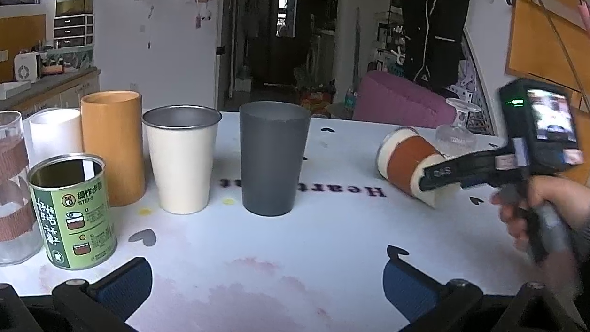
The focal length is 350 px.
Prompt: If the photo were rotated 180 degrees, which side of the wooden staircase at 535,53 would the cup at 180,134 be on, right or left?
Response: right

Prompt: If you average the pixel positions of the wooden staircase at 535,53 and the cup at 180,134, is the result to the right or left of the cup at 180,134?
Response: right

Prompt: Zoomed in at the top of this image and scrolling down, which of the cup at 180,134 or the wooden staircase at 535,53 comes into view first?
Response: the wooden staircase

Prompt: To bring the camera into contact with one of the cup at 180,134 or the wooden staircase at 535,53, which needs more travel?
Response: the wooden staircase

Prompt: Moving your eyes upward from the bottom of the picture, which do you hit first: the cup at 180,134 or the wooden staircase at 535,53?
Response: the cup

Prompt: After exchanging the positions of the cup at 180,134 and the wooden staircase at 535,53, would the camera see the wooden staircase at 535,53 as the nearer of the two?
Response: yes

